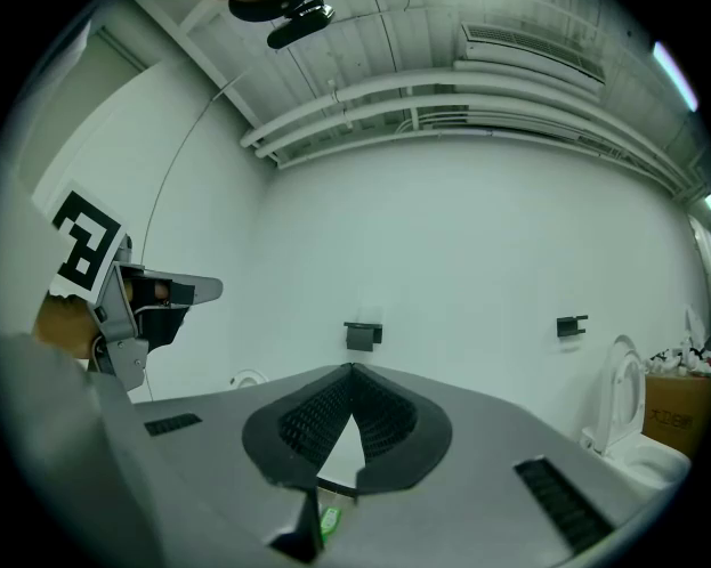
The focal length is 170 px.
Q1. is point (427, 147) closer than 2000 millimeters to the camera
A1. yes

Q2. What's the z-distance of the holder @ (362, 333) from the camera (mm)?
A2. approx. 786 millimeters

